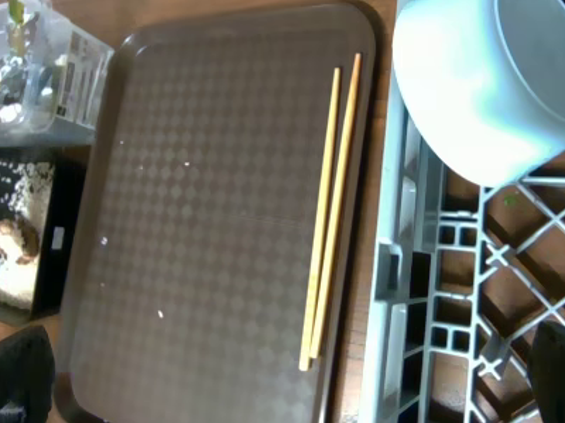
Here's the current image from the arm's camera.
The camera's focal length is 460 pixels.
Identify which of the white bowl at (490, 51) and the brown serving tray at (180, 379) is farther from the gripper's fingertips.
The brown serving tray.

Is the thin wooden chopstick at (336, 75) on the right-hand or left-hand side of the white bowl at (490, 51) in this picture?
Left.

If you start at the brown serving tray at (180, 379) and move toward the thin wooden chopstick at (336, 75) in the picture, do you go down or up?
Up.

